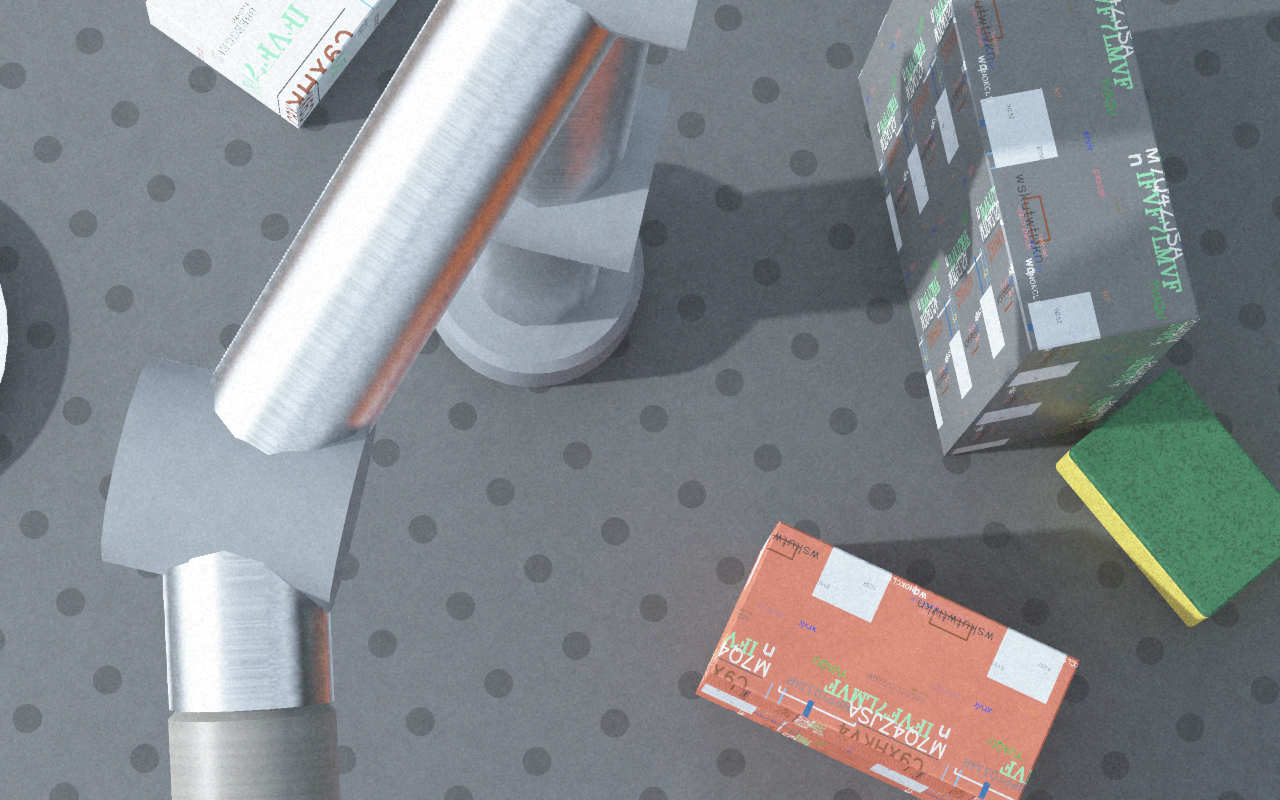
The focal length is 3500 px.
Judge whether the box @ (885, 674) lies more than 2.9 m away from the camera. Answer: No.
Along the viewing direction, how far away is the sponge @ (1178, 497)? Answer: 1.41 m.
Compute the norm of the vector from the box @ (885, 674) to point (178, 3). Answer: 0.40 m.
How far is point (553, 75) from where the picture was taken? Answer: 1.04 m.
How far does point (178, 3) lie from the point of view of this shot? Answer: 1.43 m.
